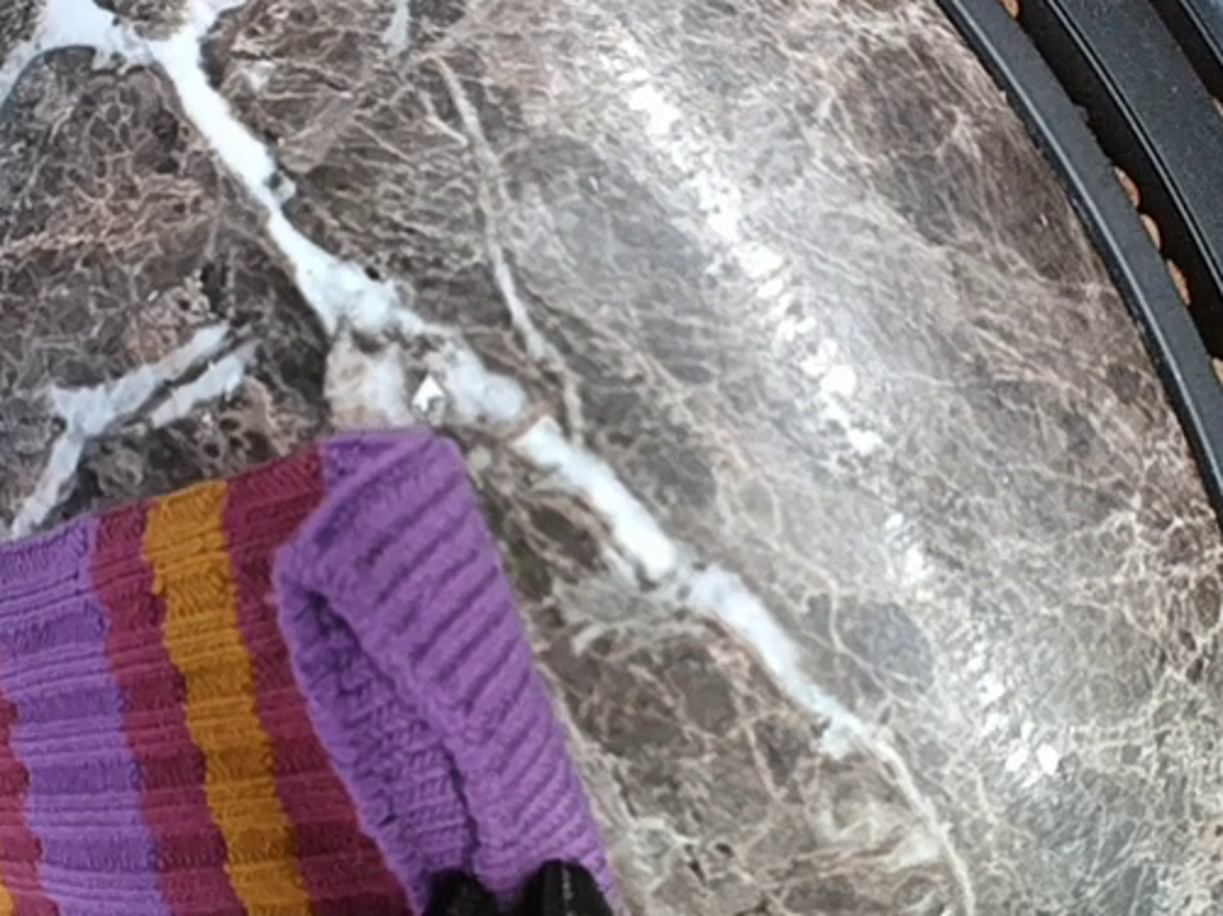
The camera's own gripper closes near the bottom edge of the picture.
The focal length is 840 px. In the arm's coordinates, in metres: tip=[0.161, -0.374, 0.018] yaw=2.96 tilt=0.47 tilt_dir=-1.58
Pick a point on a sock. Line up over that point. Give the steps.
Sock: pixel (164, 751)
Spot straight below the gripper: (519, 904)
Error right in the image ≈ -0.046 m
Error up in the image ≈ 0.018 m
Image right, in the arm's axes = (cos(yaw), sin(yaw)) = (cos(2.96), sin(2.96)) = (-0.984, 0.181)
Image up, in the arm's axes = (-sin(yaw), cos(yaw)) = (-0.181, -0.984)
Move = error right * image right + error up * image up = -0.046 * (-0.984, 0.181) + 0.018 * (-0.181, -0.984) = (0.042, -0.026) m
Goal = tip + move = (0.161, -0.374) + (0.042, -0.026) = (0.203, -0.400) m
Length of the move = sqrt(0.042^2 + (-0.026)^2) = 0.049 m
Lined up to begin with (within 0.02 m)? 0.049 >= 0.02, so no
